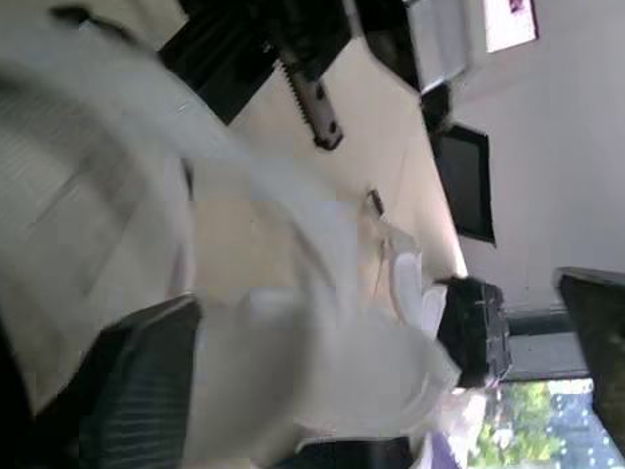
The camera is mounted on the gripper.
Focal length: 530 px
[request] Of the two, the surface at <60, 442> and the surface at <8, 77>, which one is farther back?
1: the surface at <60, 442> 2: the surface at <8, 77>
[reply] 2
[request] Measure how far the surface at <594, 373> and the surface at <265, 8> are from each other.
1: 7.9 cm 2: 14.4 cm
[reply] 2
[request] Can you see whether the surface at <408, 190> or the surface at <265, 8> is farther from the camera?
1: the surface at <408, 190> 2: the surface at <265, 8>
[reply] 1
